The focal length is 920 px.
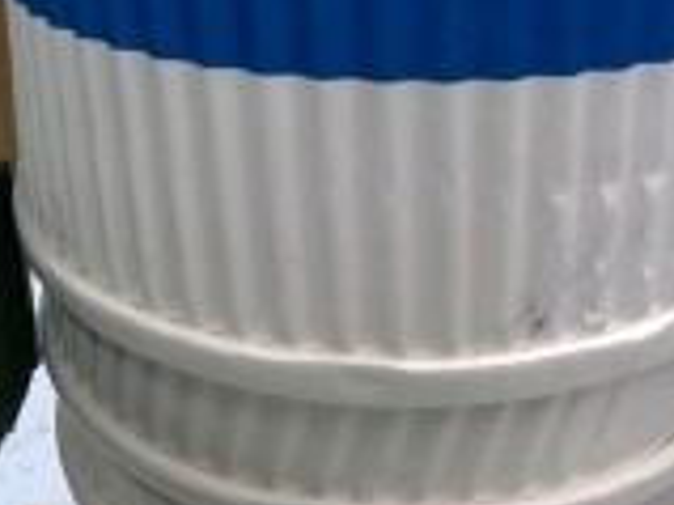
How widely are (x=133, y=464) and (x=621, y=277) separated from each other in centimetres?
4.1

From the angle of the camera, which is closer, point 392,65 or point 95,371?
point 392,65

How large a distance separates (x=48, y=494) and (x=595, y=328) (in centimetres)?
40.2

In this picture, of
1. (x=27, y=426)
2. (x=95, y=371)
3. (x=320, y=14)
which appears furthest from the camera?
(x=27, y=426)

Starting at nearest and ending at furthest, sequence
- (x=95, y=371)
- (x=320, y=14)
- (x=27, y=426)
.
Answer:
(x=320, y=14) → (x=95, y=371) → (x=27, y=426)

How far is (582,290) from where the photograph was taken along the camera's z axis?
0.205 feet

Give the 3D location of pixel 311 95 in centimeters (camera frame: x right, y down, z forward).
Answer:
(-0.2, -0.9, 5.6)

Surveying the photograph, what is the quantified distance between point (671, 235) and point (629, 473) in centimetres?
2.0

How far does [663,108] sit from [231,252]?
0.029 metres

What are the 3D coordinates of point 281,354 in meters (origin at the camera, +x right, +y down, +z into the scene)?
(-0.004, 0.007, 0.063)

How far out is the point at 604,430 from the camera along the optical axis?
0.069 m

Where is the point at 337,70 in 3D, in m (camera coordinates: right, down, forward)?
(0.000, -0.011, 0.055)

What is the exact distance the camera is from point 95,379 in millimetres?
76

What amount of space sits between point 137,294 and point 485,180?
27mm

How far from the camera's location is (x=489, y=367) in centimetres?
6.2

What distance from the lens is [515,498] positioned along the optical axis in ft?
0.226

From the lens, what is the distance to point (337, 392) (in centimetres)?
6.2

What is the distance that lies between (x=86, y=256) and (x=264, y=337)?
0.016 m

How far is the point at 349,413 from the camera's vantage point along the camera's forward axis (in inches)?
2.54

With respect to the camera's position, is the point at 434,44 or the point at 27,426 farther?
the point at 27,426

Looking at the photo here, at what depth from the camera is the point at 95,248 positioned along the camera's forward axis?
68 mm

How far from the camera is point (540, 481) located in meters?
0.069
